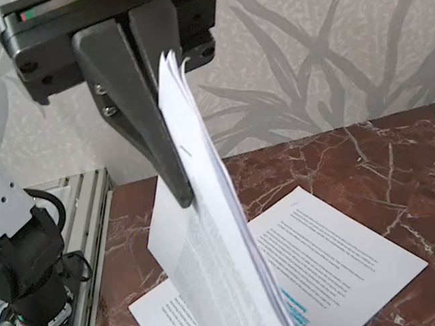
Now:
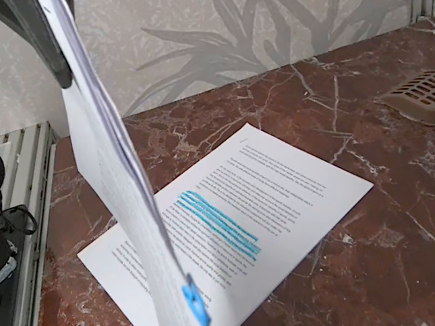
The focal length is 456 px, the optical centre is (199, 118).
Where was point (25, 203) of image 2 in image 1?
[81, 249]
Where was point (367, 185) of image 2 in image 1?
[421, 264]
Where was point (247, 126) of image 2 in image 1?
[299, 189]
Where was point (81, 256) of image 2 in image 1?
[132, 308]
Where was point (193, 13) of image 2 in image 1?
[249, 73]
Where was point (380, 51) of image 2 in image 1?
out of view
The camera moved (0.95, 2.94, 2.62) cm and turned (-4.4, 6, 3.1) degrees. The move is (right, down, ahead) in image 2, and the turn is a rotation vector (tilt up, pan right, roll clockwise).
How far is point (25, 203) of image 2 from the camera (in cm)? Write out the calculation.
Match in image 1: (81, 249)
Lens distortion: small, but non-square pixels can throw off triangulation
Depth ≈ 66.5 cm
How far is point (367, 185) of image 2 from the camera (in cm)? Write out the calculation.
Match in image 1: (421, 264)
Lens distortion: small, but non-square pixels can throw off triangulation
Depth ≈ 54.0 cm
